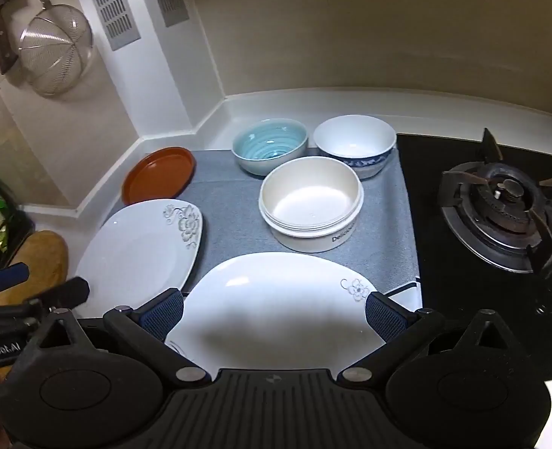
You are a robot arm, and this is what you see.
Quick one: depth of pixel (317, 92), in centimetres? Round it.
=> 51 centimetres.
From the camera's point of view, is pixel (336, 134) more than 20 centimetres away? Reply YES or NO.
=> YES.
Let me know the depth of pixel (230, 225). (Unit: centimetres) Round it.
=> 36 centimetres.
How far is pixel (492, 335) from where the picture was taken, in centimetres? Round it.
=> 7 centimetres.
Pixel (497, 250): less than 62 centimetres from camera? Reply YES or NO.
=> YES.
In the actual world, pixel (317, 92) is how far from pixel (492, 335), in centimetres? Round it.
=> 53 centimetres.
